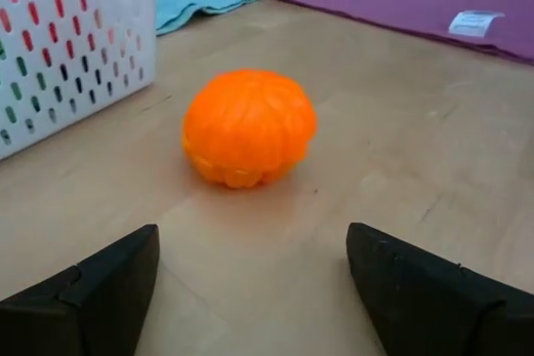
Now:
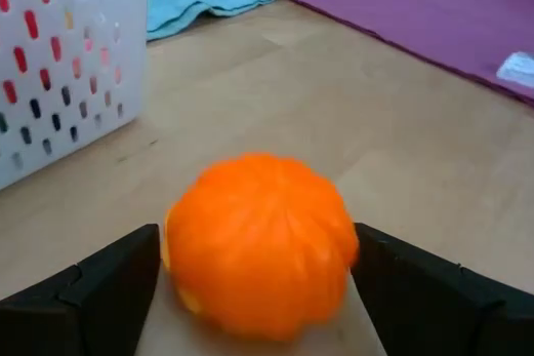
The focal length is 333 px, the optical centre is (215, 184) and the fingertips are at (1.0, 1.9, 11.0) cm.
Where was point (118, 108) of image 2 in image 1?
[123, 78]
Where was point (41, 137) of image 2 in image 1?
[68, 97]
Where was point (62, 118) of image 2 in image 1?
[82, 82]
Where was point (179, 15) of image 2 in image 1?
[178, 16]
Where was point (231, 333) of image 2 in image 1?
[233, 187]
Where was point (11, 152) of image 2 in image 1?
[48, 107]
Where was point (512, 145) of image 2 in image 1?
[459, 78]
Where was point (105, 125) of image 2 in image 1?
[115, 92]
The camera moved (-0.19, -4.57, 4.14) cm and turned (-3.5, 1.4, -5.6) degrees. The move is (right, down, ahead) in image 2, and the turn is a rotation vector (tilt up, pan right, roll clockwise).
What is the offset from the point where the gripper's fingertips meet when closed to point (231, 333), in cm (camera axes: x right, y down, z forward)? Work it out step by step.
Same point in image 1: (233, 187)
Lens distortion: small
Corrected for the turn = (233, 187) rotated by (3.5, -1.4, 5.6) degrees = (225, 168)
Disparity in y = 168 − 333 = -165 px
Pixels from centre = 168 − 184 = -16 px
Depth = (focal length × move down − pixels from centre × move ahead) / disparity = (333 × (-4.57) − (-16) × 4.14) / (-165) = (-1521.81 − (-66.24)) / (-165) = -1455.57 / (-165) = 8.8 cm
Right of the camera = (x − centre x) × depth / focal length = (231 − 215) × 8.8 / 333 = 0.4 cm
Down from the camera = (y − centre y) × depth / focal length = (333 − 184) × 8.8 / 333 = 3.9 cm
From the fingertips = (right, down, depth) − fingertips = (0.4, 3.9, 8.8) − (1.0, 1.9, 11.0) = (-0.6, 2.0, -2.2) cm
Between the fingers? maybe
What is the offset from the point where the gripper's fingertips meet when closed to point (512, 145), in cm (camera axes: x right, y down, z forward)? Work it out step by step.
Same point in image 1: (459, 78)
Lens distortion: small
Corrected for the turn = (459, 78) rotated by (3.5, -1.4, 5.6) degrees = (461, 82)
Disparity in y = 82 − 145 = -63 px
Pixels from centre = 82 − 184 = -102 px
Depth = (focal length × move down − pixels from centre × move ahead) / disparity = (333 × (-4.57) − (-102) × 4.14) / (-63) = (-1521.81 − (-422.28)) / (-63) = -1099.53 / (-63) = 17.5 cm
Right of the camera ≈ 15.9 cm
Down from the camera ≈ -2.1 cm
From the fingertips = (right, down, depth) − fingertips = (15.9, -2.1, 17.5) − (1.0, 1.9, 11.0) = (14.9, -4.0, 6.5) cm
Between the fingers? no
